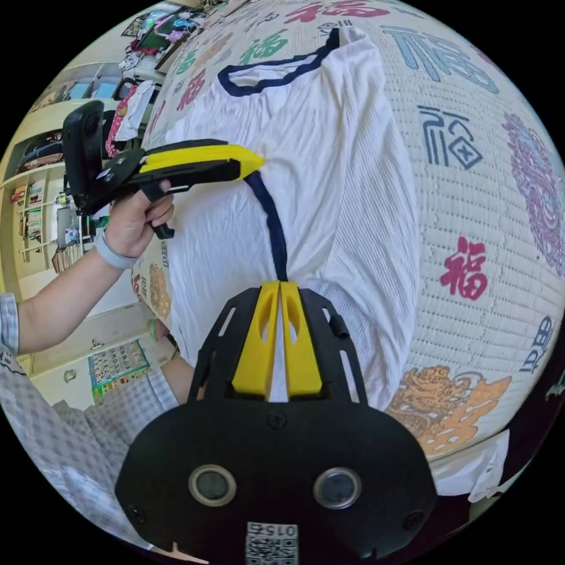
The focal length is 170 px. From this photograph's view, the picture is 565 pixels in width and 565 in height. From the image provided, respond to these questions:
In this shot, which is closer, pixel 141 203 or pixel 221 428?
pixel 221 428

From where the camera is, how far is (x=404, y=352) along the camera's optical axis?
4.95 inches

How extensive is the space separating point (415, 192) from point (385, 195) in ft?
0.082

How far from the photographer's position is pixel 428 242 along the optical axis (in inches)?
4.06

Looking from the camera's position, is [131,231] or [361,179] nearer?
[361,179]

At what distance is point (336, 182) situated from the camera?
133 mm

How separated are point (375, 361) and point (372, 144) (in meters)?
0.194

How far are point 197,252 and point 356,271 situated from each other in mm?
245

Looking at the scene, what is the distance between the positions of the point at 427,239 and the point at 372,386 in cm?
15.0

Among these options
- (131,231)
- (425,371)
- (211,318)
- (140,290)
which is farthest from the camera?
(140,290)

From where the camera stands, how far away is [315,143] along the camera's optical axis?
132 mm

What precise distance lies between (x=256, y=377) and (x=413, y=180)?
16.6cm

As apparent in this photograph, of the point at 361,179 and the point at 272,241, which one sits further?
the point at 272,241

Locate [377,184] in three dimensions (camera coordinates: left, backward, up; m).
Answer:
(-0.077, -0.115, 0.079)

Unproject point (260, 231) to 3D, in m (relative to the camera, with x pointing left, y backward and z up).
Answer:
(0.024, -0.188, 0.056)

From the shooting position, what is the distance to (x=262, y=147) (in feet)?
0.534

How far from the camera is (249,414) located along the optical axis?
44 millimetres

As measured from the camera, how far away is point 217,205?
0.220 meters

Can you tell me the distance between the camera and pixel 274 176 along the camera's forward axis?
6.44 inches

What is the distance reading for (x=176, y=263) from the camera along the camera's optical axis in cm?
32.4

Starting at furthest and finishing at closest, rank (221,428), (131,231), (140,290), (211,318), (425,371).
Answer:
1. (140,290)
2. (211,318)
3. (131,231)
4. (425,371)
5. (221,428)

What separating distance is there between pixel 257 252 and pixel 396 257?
142mm

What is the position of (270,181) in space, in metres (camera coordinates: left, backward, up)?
(0.012, -0.167, 0.108)
